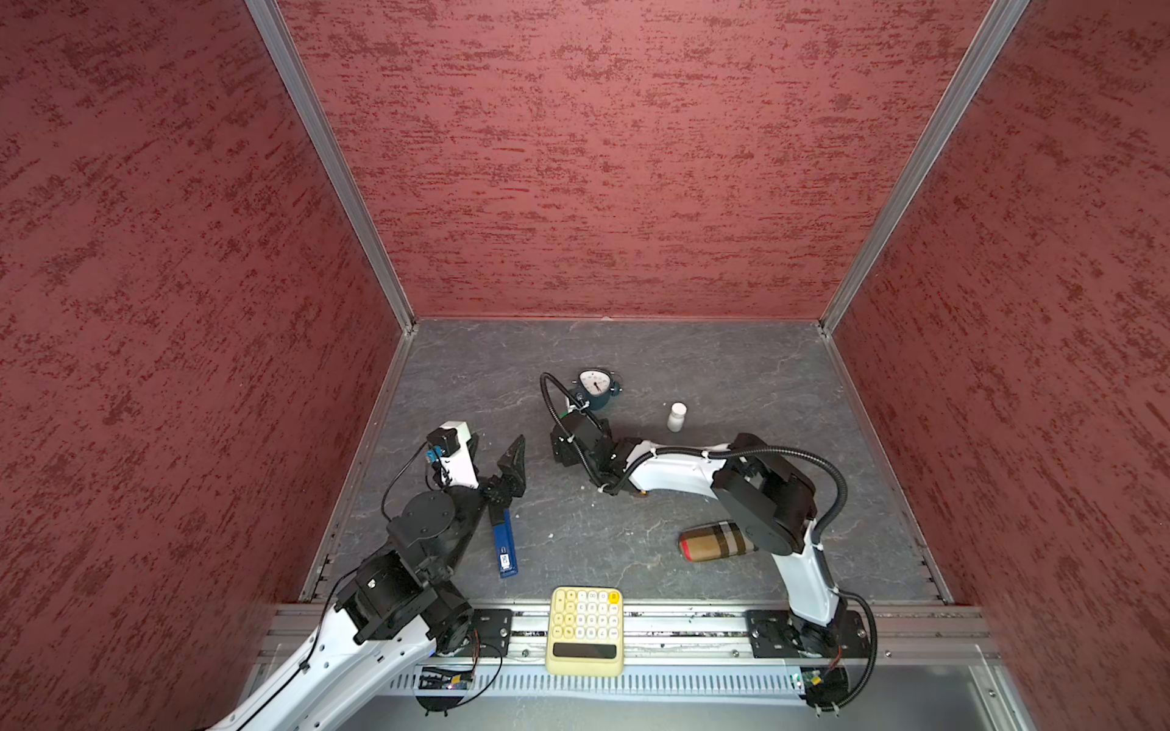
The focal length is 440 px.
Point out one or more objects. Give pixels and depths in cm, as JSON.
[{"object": "yellow calculator", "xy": [585, 628], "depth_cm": 74.3}]
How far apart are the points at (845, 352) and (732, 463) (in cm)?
83.9
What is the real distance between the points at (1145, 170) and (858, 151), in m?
0.432
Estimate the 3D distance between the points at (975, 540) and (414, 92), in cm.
130.5
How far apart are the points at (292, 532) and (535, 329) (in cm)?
69.7
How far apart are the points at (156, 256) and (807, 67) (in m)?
1.034
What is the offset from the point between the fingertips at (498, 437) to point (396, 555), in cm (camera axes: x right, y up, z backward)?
-9.4, -12.3, 14.8
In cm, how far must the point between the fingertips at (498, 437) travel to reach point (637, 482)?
22.9
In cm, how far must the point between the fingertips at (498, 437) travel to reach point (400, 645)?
31.2
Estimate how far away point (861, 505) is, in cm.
91.2
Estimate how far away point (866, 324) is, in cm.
111.0
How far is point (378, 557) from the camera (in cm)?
54.4
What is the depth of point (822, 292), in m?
1.198
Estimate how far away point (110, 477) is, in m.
0.514
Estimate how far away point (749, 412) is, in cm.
105.4
